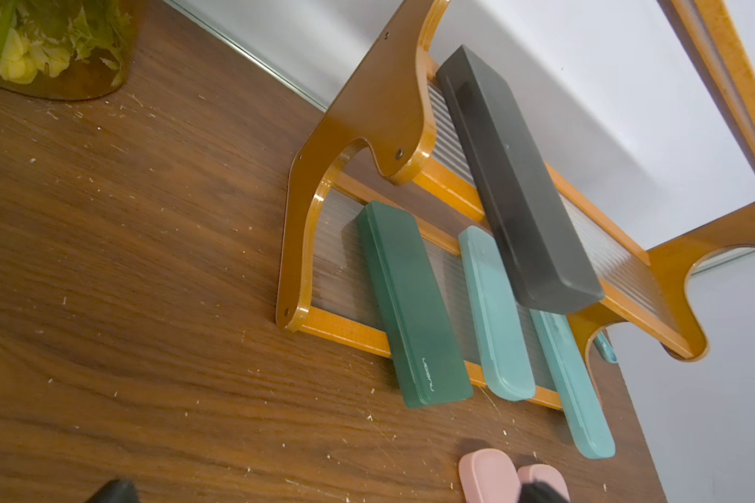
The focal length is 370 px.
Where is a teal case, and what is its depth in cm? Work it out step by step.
Location: (427, 355)
Endpoints: (381, 203), (441, 403)
Size in pixels = sqrt((441 - 381)**2 + (403 - 203)**2) = 209 px
True size ~ 19.3 cm
Distance = focal length * true size / size in pixels = 370 * 19.3 / 209 = 34.2 cm
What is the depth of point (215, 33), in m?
0.426
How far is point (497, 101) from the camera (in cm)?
27.2
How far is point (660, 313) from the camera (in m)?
0.444
